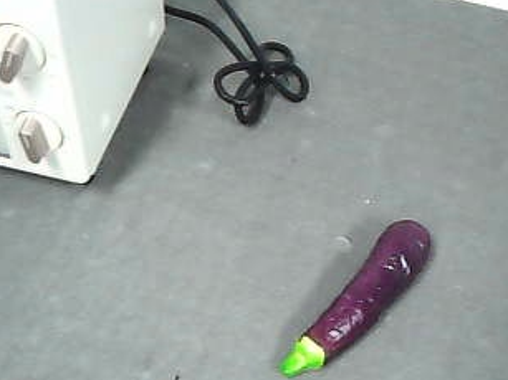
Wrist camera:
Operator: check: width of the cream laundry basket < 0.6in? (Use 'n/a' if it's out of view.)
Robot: n/a
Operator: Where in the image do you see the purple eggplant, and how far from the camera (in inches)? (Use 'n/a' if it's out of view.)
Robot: [363, 296], 21.5in
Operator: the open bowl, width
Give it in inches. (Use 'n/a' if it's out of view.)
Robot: n/a
